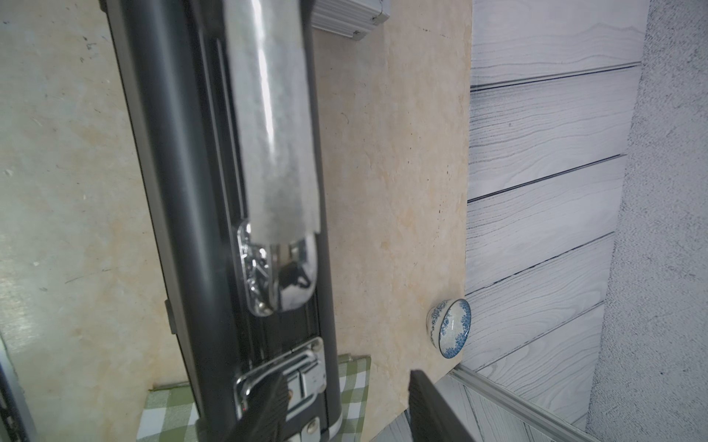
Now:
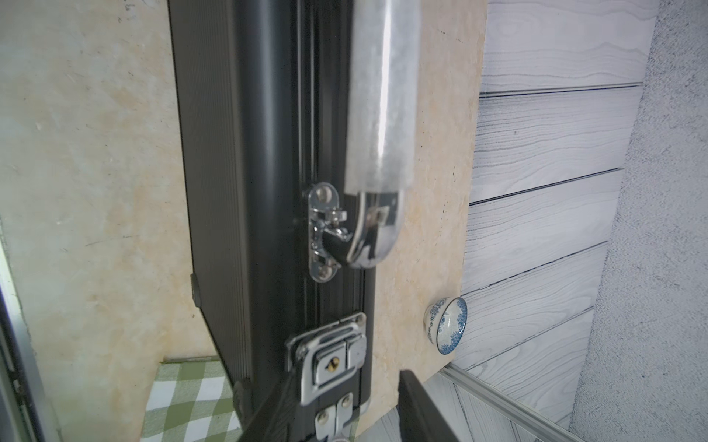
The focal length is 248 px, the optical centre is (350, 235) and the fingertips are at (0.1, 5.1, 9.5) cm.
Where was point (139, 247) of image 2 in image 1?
[120, 279]
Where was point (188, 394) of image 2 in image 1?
[179, 419]
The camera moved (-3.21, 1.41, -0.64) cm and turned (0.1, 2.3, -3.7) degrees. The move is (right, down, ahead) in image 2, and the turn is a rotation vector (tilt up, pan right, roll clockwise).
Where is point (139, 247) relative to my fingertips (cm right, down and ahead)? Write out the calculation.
Match in image 1: (120, 279)
Lens distortion: small
Without the rotation = (120, 279) rotated by (-0.1, -2.3, 3.7) degrees = (98, 265)
Parallax in x = 98 - 139 = -41 px
Pixels from centre = 98 - 350 = -252 px
Depth = (focal length · move right - pixels from centre · move ahead) / parallax = (248 · (-3.21) - (-252) · (-0.64)) / (-41) = (-796.08 - 161.28) / (-41) = -957.36 / (-41) = 23.4 cm
Right of the camera = (x - centre x) · depth / focal length = (139 - 350) · 23.4 / 248 = -19.9 cm
Down from the camera = (y - centre y) · depth / focal length = (247 - 235) · 23.4 / 248 = 1.1 cm
From the fingertips = (right, down, depth) - fingertips = (-19.9, 1.1, 23.4) - (0.1, 5.1, 9.5) = (-20.0, -4.0, 13.9) cm
Would closing now pinch that exact spot? no
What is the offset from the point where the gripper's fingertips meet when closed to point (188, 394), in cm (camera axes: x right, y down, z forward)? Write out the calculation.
Match in image 1: (179, 419)
Lens distortion: small
Without the rotation = (179, 419) rotated by (-0.1, -2.3, 3.7) degrees = (152, 413)
Parallax in x = 152 - 188 = -36 px
Pixels from centre = 152 - 350 = -198 px
Depth = (focal length · move right - pixels from centre · move ahead) / parallax = (248 · (-3.21) - (-198) · (-0.64)) / (-36) = (-796.08 - 126.72) / (-36) = -922.8 / (-36) = 25.6 cm
Right of the camera ≈ -16.8 cm
Down from the camera ≈ 15.3 cm
From the fingertips = (right, down, depth) - fingertips = (-16.8, 15.3, 25.6) - (0.1, 5.1, 9.5) = (-16.9, 10.2, 16.1) cm
Would closing now pinch that exact spot? no
